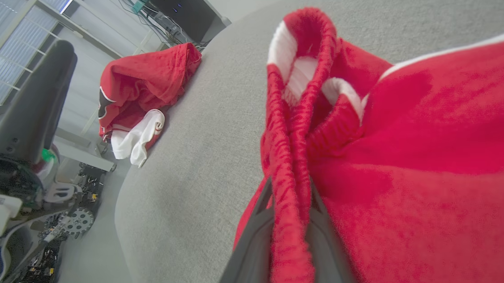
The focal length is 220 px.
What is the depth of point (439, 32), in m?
0.134
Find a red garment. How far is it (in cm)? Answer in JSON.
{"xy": [432, 155], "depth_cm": 9.6}
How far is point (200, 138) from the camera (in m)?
0.267
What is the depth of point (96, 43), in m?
2.244
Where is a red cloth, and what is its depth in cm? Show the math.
Pixel: (143, 78)
Edge pixels: (99, 102), (195, 70)
Apparent span = sqrt((195 - 99)**2 + (102 - 70)**2) = 101 px
True span ~ 16.1 cm
Distance from the camera = focal length * true span / apparent span = 220 * 16.1 / 101 = 35.1 cm
